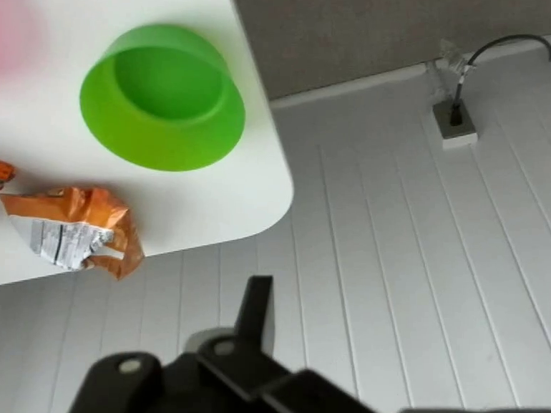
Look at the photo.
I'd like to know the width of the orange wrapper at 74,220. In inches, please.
3.2 inches.

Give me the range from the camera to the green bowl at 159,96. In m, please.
0.432 meters.

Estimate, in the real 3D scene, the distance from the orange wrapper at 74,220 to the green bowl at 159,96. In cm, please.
15.1 centimeters.

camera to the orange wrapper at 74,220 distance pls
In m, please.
0.490 meters.

